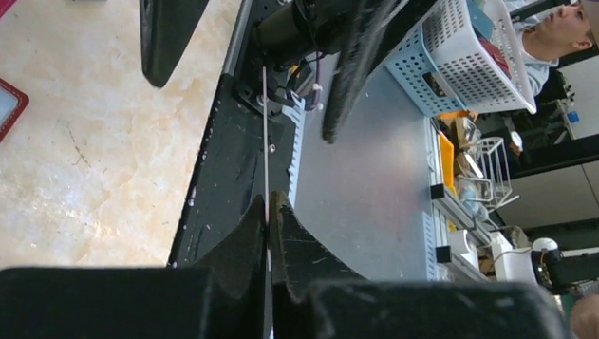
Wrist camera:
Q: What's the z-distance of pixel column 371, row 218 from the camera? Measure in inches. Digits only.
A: 23.4
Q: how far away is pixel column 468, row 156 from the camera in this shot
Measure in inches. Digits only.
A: 146.8
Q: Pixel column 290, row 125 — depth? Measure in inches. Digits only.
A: 19.1
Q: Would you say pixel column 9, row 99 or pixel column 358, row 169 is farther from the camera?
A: pixel column 358, row 169
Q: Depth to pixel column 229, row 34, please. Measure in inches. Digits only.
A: 17.4
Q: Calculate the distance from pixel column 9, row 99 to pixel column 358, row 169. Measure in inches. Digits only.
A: 17.7
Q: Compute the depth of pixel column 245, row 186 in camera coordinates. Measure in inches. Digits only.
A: 15.7
